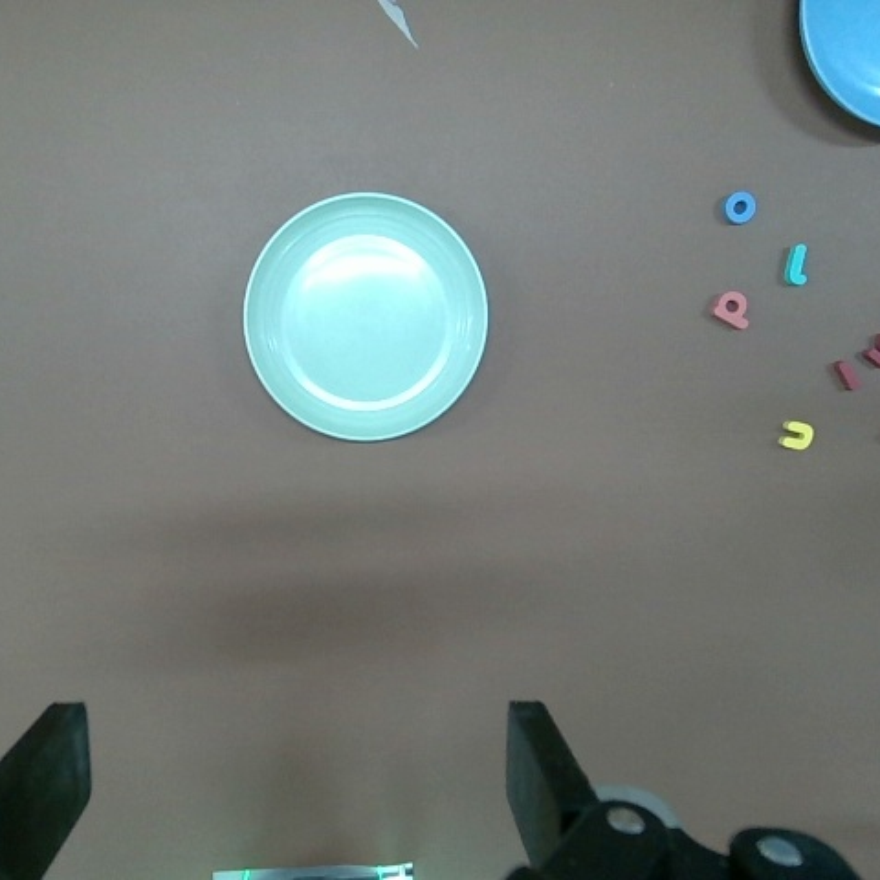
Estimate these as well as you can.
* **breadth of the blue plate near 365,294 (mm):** 196
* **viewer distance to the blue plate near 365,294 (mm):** 591
